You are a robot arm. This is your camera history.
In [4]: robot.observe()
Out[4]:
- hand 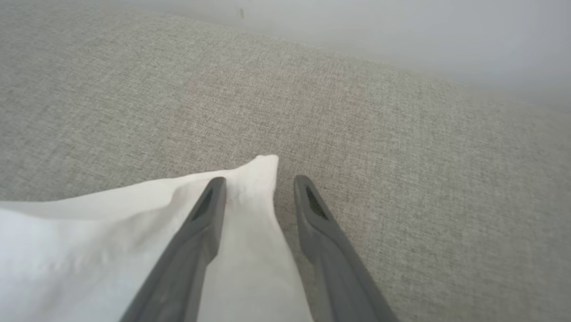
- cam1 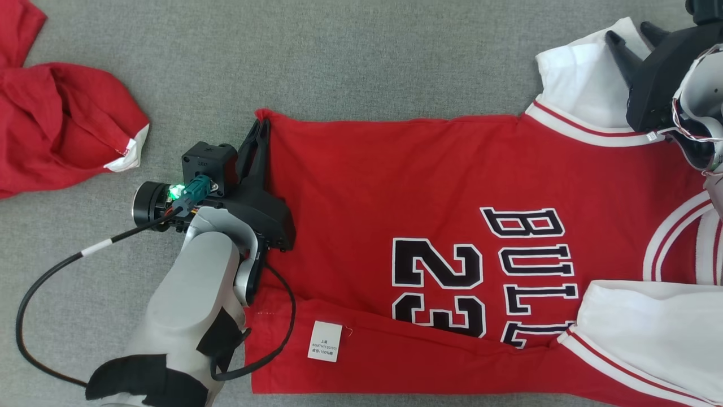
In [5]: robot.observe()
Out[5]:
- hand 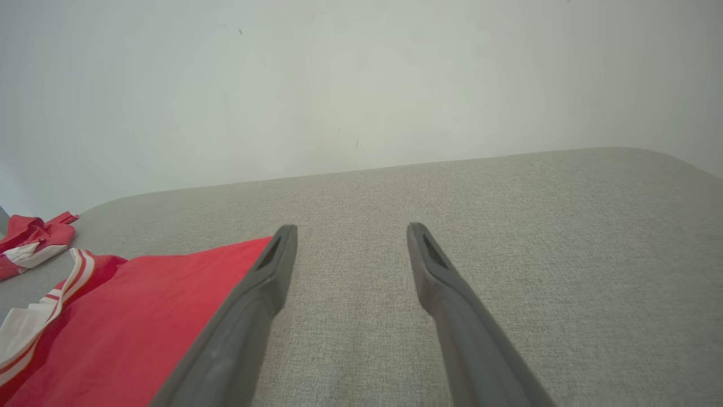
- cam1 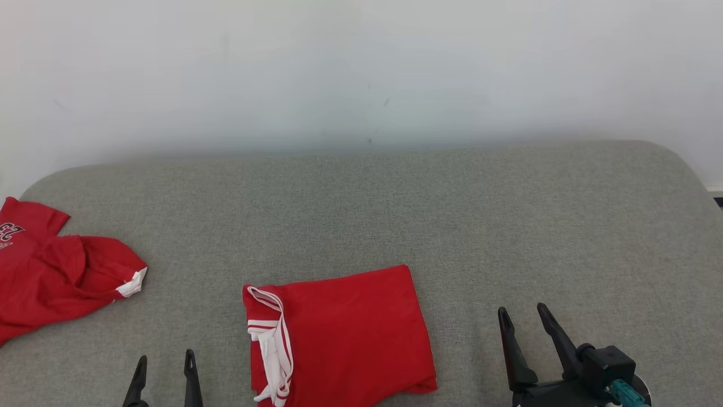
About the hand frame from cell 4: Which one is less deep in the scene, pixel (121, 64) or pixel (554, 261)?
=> pixel (554, 261)
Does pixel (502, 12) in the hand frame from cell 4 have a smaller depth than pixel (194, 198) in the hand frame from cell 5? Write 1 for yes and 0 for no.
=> 1
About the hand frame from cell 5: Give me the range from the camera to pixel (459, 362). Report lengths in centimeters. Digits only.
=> 6.3
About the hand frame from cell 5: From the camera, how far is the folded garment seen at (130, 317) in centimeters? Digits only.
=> 19.9
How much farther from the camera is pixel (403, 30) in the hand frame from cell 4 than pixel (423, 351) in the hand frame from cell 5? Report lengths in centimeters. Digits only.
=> 9.1
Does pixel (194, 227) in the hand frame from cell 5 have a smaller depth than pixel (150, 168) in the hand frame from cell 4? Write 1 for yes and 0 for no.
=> 0
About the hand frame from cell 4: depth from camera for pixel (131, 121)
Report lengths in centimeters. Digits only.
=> 12.5
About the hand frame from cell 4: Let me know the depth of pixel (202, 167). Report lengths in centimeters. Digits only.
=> 11.4
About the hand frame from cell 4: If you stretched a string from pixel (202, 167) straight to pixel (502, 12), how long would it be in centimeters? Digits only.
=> 27.9
